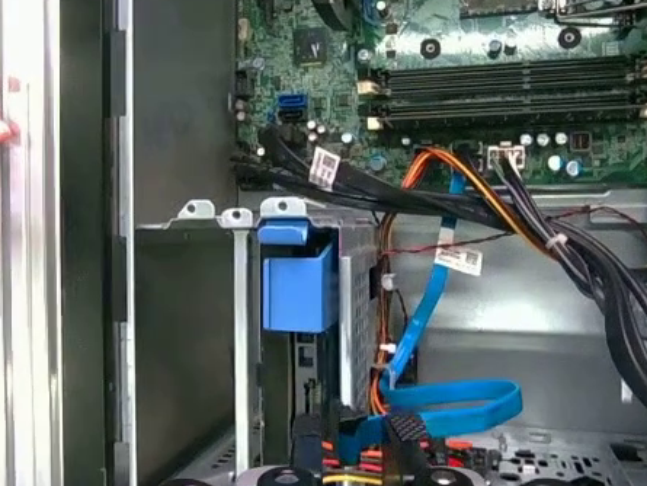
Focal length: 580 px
Operator: ok so the surface at <28, 440> and the surface at <531, 38>, which one is further away from the camera in this shot
Format: JSON
Robot: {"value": "surface at <28, 440>"}
Operator: From the camera, how far is the surface at <503, 195> in cm? Format: JSON
Robot: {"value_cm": 28.2}
Operator: What's the distance to the surface at <285, 323> from the camera position in cm? Format: JSON
Robot: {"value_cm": 21.0}
Operator: Measure how far the surface at <25, 425> and the surface at <503, 195> are from each other. [cm] Format: JSON
Robot: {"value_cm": 38.2}
Operator: Distance from camera to the surface at <125, 281>: does it exceed 40 centimeters? Format: JSON
Robot: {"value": false}
Operator: So how far away from us is the surface at <25, 425> in this picture in cm? Format: JSON
Robot: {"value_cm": 43.3}
Operator: Camera-to-surface at <101, 448> range in cm? Format: JSON
Robot: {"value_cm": 21.2}
Operator: Measure the straight-line distance from the surface at <28, 440> to the surface at <531, 38>. [cm] Format: JSON
Robot: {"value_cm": 44.3}
